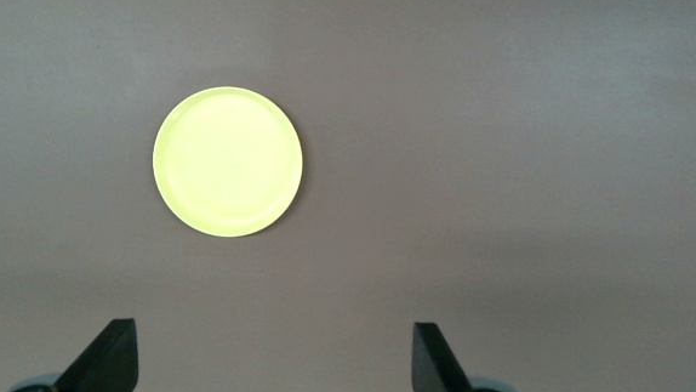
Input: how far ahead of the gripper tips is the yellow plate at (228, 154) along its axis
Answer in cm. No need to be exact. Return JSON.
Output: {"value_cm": 43}
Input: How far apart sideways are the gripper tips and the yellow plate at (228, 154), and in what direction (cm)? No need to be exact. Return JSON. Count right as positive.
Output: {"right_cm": -9}
